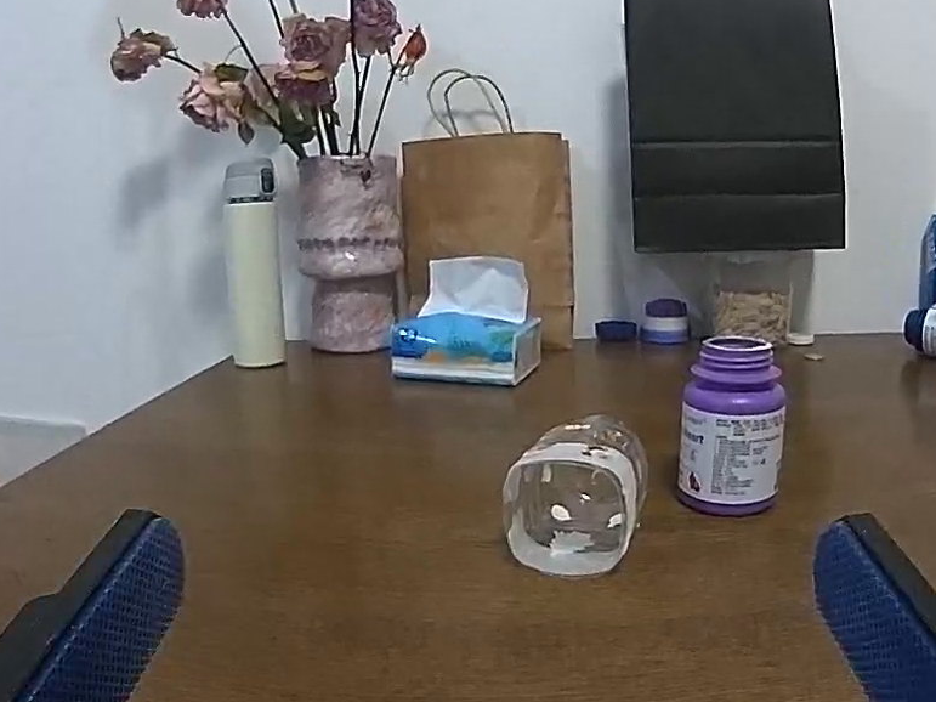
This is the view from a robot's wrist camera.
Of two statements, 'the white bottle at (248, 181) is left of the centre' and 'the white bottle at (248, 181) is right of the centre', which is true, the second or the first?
the first

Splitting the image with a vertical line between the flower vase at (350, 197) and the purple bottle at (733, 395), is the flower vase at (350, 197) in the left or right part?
left

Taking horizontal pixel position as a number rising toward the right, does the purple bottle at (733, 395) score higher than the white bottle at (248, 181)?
yes

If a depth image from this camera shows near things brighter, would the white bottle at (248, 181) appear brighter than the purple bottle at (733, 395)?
no

